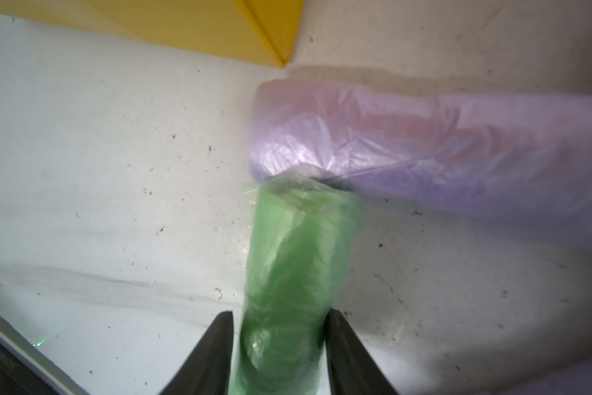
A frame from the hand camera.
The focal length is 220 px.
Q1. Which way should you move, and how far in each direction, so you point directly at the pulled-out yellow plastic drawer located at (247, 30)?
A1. I'd say 11 millimetres to the left and 101 millimetres up.

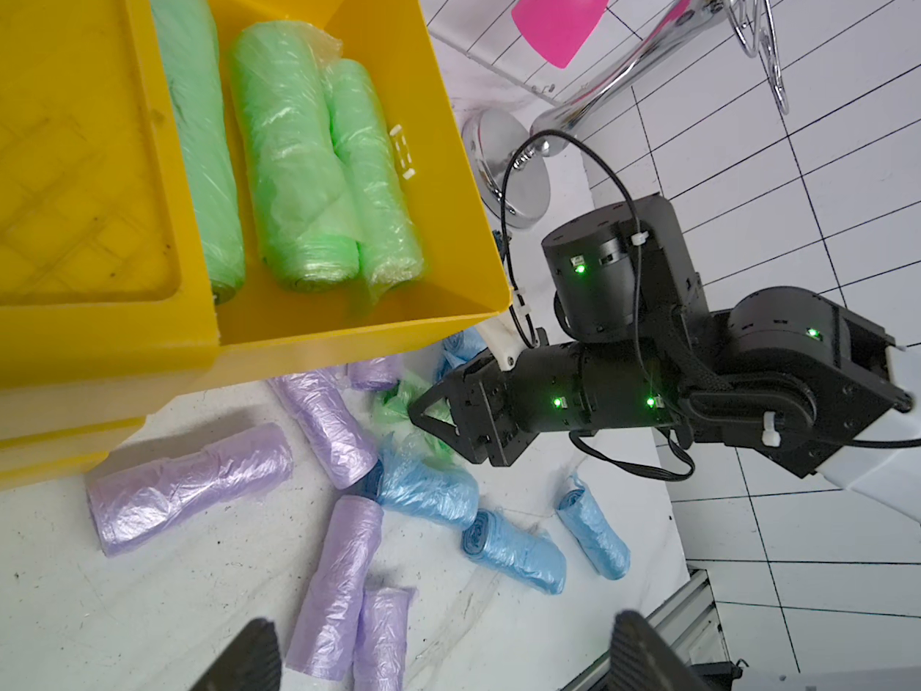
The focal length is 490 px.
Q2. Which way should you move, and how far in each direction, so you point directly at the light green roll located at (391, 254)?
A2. I'd say 18 millimetres to the left and 23 millimetres up.

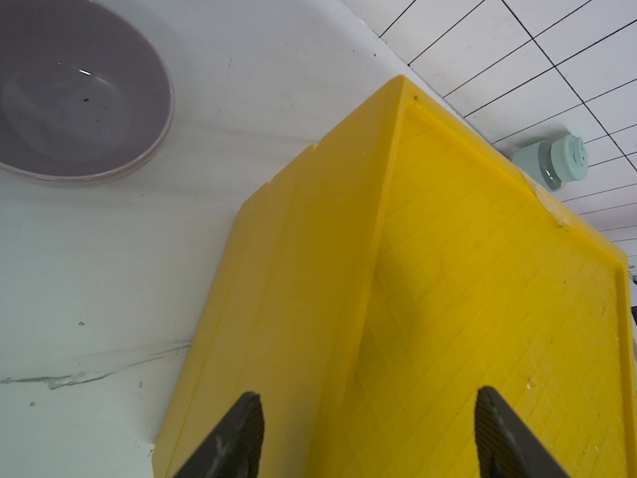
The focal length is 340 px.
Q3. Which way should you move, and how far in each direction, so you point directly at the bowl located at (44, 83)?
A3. I'd say 219 millimetres to the left and 55 millimetres up.

